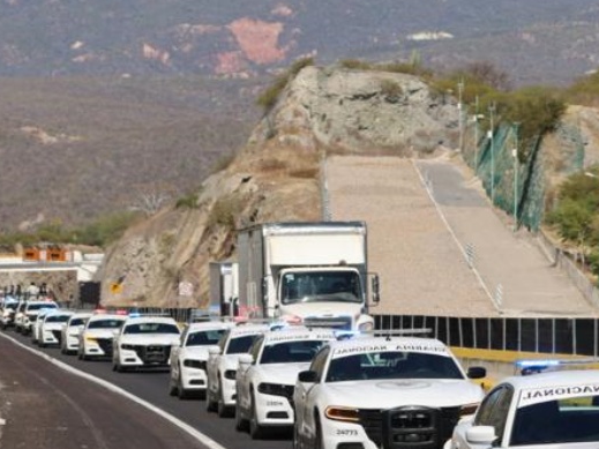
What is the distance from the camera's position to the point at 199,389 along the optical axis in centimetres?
4054

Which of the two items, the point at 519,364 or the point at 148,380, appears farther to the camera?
the point at 148,380

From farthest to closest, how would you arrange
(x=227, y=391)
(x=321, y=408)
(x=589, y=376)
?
1. (x=227, y=391)
2. (x=321, y=408)
3. (x=589, y=376)

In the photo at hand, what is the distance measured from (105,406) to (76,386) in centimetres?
989

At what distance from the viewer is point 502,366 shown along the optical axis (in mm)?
46695

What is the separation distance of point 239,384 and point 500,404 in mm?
15973

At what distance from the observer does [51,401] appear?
39.3m

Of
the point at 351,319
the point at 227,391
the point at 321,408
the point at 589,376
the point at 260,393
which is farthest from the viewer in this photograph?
the point at 351,319

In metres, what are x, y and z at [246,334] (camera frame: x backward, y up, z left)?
(-35.26, -1.85, 0.89)

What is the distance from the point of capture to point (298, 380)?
78.6ft

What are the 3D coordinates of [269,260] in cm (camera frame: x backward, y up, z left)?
(-4657, -80, 67)

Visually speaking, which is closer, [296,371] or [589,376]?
[589,376]

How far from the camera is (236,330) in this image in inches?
1399

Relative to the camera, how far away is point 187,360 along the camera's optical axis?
40.5m

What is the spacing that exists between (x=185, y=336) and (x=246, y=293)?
865 centimetres

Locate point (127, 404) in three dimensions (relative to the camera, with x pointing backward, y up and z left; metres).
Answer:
(-38.75, -3.33, 3.18)

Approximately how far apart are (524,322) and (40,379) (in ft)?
39.4

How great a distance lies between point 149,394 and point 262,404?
1531cm

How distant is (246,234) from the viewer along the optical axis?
166 ft

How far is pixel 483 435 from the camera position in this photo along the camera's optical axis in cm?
1396

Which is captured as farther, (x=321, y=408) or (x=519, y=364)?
(x=321, y=408)

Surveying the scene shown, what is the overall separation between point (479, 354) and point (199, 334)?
35.2 feet

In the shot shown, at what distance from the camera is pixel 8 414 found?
3454 cm
